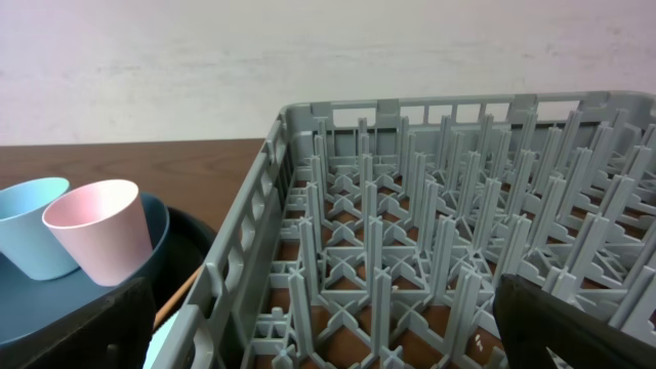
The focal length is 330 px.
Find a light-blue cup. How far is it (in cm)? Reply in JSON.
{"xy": [29, 238], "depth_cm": 30.1}
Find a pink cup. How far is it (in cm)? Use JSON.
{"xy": [97, 241], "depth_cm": 27.8}
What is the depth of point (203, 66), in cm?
57.0
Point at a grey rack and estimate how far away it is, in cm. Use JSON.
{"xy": [431, 205], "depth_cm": 31.5}
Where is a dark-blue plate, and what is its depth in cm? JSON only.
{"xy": [62, 306], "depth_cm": 30.2}
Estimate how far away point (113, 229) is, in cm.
28.0
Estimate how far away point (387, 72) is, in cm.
55.0
